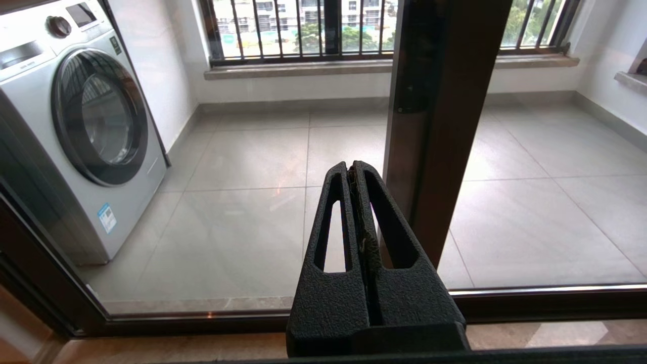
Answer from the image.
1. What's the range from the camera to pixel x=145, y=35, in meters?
1.525 meters.
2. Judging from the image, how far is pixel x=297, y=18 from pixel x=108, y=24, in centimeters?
105.4 centimeters.
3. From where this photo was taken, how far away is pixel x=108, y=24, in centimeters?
122.2 centimeters.
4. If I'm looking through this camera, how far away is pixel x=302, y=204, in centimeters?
148.2 centimeters.
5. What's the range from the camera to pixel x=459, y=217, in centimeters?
137.7 centimeters.
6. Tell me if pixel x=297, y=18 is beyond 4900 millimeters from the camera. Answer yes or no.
No.
